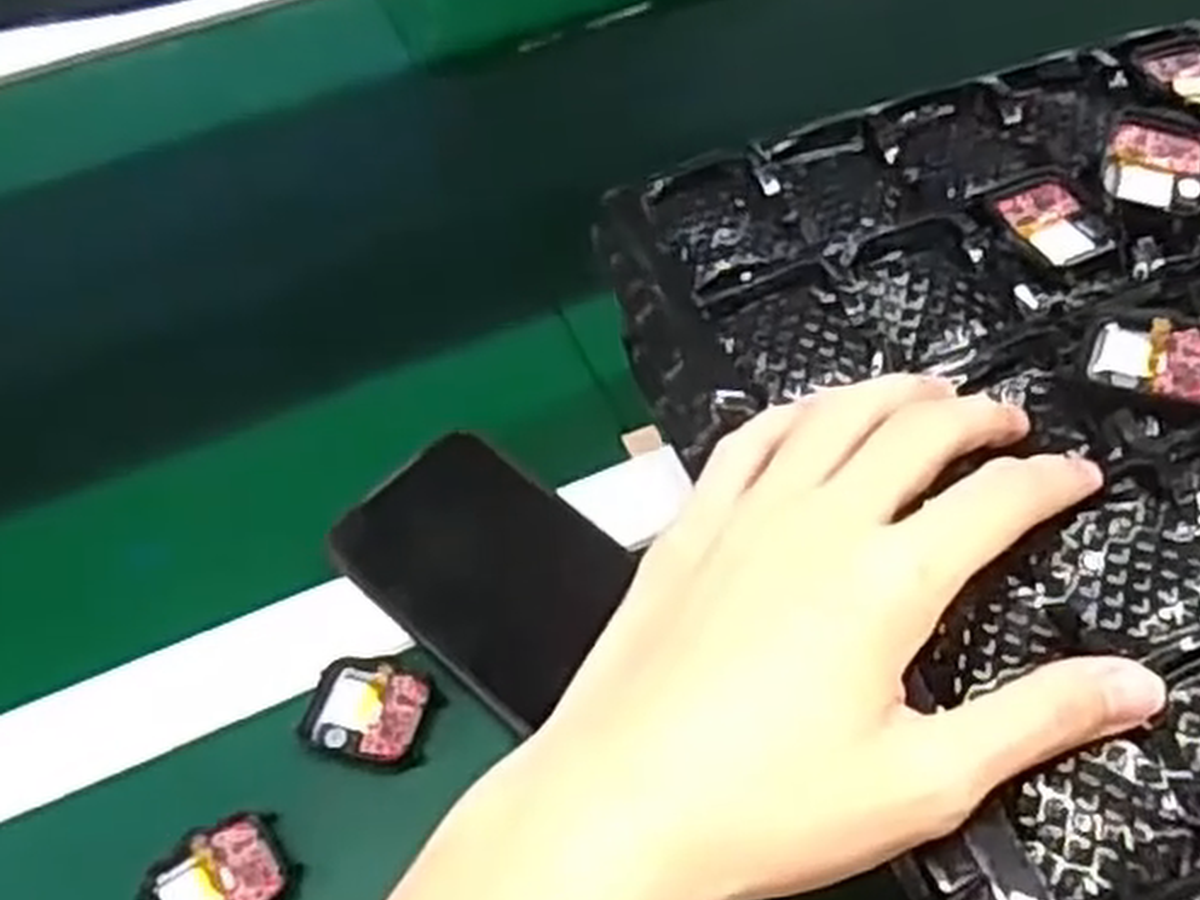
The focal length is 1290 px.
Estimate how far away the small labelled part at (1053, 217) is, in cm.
44.3
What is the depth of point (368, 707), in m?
0.471
